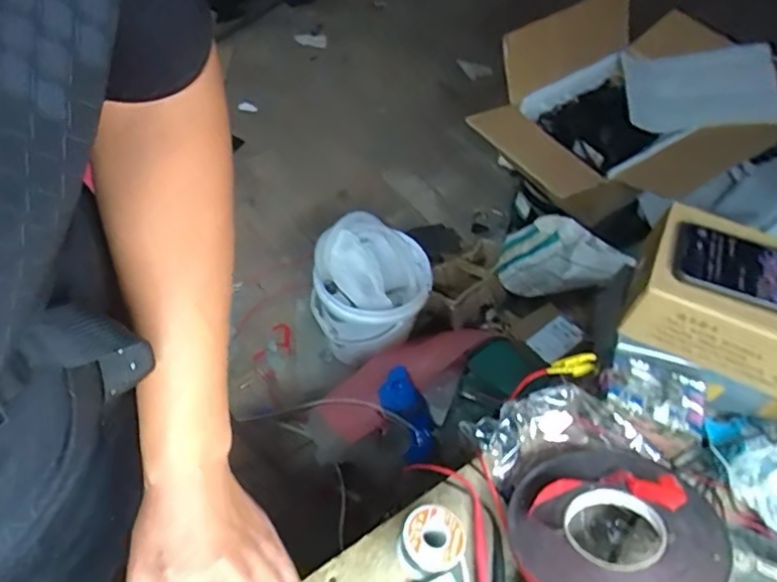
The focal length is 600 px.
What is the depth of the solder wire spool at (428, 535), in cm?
54.1
